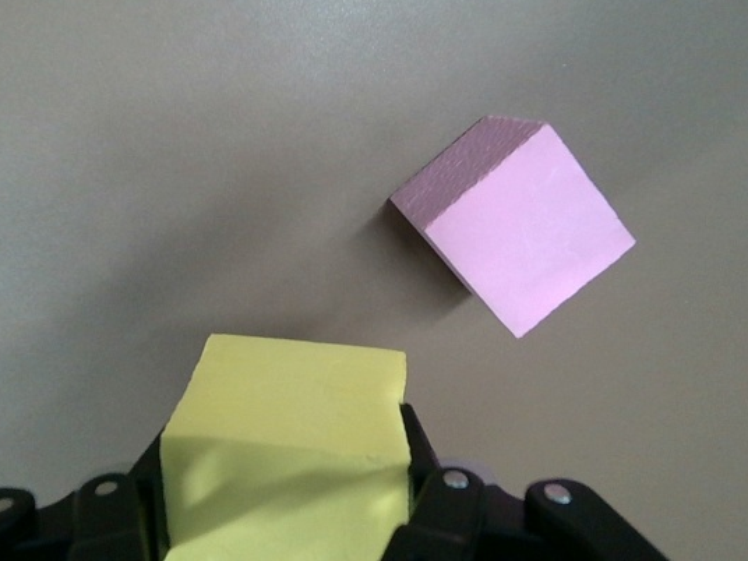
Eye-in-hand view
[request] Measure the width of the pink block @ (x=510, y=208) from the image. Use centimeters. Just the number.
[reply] 5.9
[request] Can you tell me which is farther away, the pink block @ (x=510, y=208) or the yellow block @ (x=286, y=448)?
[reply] pink block
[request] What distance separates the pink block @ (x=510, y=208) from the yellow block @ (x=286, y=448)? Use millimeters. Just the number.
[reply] 122
